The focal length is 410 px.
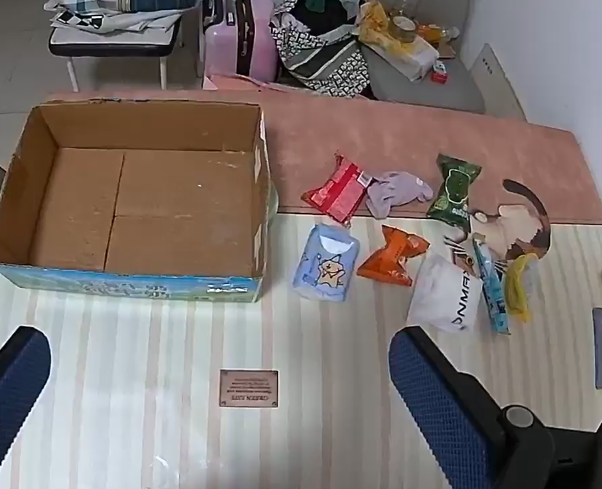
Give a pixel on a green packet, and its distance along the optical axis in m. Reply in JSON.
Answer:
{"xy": [454, 189], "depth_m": 0.604}

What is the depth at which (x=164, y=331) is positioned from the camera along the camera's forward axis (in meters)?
0.48

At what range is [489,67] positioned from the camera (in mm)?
1114

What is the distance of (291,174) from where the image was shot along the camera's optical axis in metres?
0.60

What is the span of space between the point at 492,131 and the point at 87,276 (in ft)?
2.41

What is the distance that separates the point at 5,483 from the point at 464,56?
1.60 meters

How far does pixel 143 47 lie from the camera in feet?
3.35

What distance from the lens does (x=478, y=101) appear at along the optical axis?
1.15 metres

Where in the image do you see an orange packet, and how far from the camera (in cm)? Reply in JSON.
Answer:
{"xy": [397, 256], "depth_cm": 53.2}

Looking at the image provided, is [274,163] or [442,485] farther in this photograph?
[274,163]

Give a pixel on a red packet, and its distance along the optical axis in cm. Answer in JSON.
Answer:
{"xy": [340, 190], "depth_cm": 57.3}

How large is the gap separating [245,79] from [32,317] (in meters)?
0.92

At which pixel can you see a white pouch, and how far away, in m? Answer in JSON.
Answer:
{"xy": [448, 293], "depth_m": 0.516}

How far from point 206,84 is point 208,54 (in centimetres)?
10.0

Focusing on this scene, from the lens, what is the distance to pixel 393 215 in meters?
0.61

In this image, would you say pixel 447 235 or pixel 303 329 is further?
pixel 447 235

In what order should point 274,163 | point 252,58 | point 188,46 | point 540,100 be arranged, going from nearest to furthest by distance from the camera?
point 274,163 < point 540,100 < point 252,58 < point 188,46

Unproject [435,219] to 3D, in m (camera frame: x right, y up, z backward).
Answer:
(0.211, 0.035, -0.616)

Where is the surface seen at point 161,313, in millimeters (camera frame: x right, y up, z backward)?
(-170, -89, -484)

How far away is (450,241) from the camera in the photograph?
1.991 ft

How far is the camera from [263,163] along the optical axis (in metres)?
0.49

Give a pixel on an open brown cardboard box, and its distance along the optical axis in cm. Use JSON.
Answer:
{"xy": [136, 202], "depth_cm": 52.5}

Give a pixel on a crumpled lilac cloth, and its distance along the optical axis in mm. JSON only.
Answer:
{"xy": [397, 192], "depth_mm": 586}
